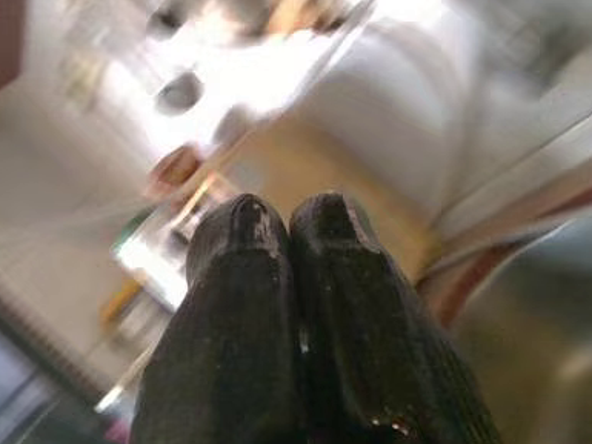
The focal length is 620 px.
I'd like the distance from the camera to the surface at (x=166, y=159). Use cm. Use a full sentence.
Seen from the camera, the surface at (x=166, y=159) lies at a depth of 87.3 centimetres.
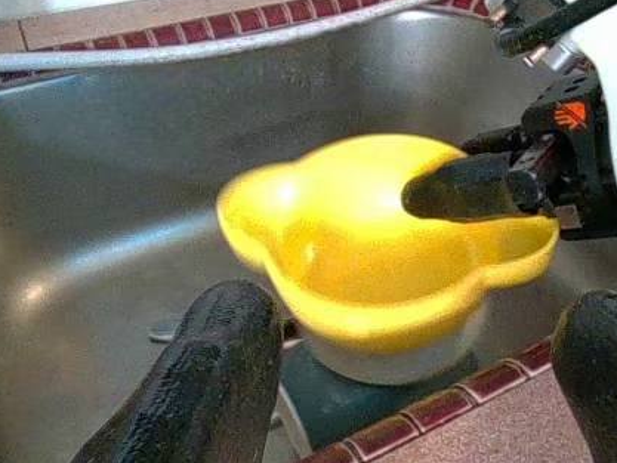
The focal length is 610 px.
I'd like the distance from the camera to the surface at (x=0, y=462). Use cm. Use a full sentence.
Seen from the camera, the surface at (x=0, y=462) lies at a depth of 30.6 centimetres.
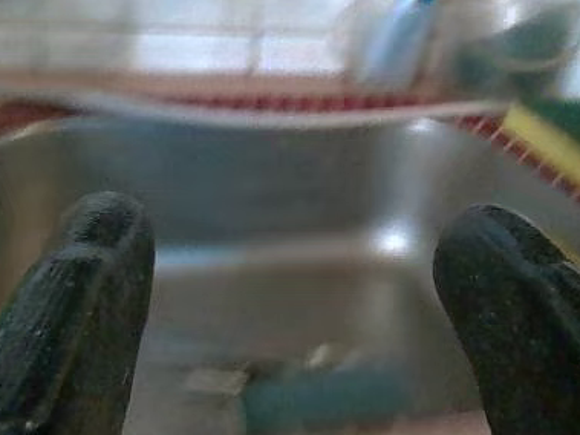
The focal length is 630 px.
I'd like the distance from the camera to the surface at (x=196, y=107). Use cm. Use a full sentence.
Seen from the camera, the surface at (x=196, y=107) lies at a depth of 47.8 centimetres.
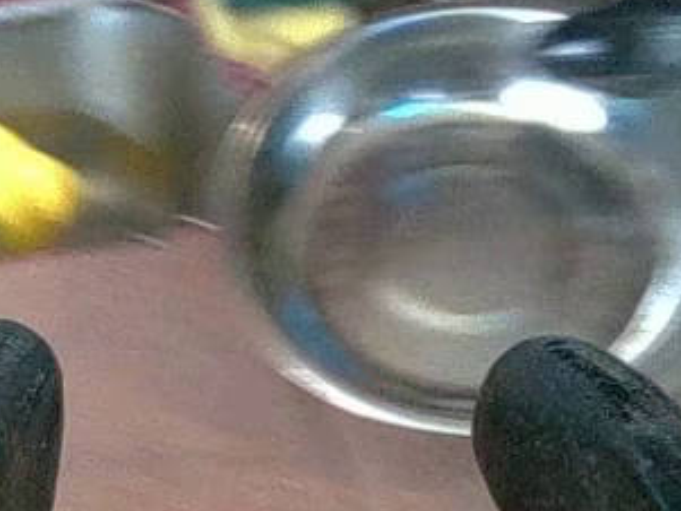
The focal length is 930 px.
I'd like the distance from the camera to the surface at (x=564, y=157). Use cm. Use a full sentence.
Seen from the camera, the surface at (x=564, y=157) lies at a depth of 27.9 centimetres.
